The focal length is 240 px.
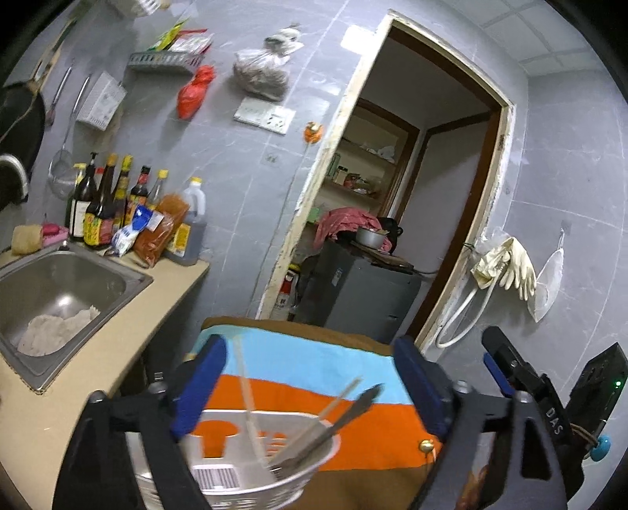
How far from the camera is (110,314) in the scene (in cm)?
32.2

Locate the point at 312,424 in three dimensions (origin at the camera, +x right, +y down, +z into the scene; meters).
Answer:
(0.002, 0.137, 0.188)

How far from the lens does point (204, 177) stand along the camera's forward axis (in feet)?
2.140

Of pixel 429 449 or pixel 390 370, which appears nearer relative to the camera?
pixel 429 449

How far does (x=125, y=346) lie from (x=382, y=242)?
1464 millimetres

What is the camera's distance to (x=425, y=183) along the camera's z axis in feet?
5.272

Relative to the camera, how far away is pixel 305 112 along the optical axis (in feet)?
2.046

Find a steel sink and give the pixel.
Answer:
(59, 283)

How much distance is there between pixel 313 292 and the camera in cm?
160.3

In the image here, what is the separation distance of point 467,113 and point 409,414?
1877 millimetres

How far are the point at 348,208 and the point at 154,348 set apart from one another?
1.599 meters

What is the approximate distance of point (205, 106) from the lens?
574 mm

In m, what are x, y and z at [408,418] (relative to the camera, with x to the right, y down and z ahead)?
(0.195, 0.288, 0.389)

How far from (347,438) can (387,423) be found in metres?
0.102

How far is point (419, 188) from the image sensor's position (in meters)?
1.671

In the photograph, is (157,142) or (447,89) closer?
(157,142)

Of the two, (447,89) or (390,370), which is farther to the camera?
(447,89)

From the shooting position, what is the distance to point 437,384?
0.244 ft
